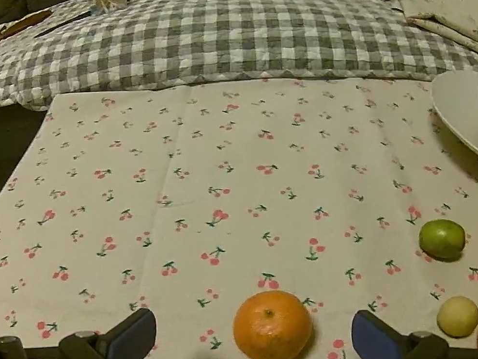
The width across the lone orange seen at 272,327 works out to 4.2cm.
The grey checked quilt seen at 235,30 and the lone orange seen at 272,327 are 36.4cm apart.
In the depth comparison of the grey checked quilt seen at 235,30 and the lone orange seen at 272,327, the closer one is the lone orange.
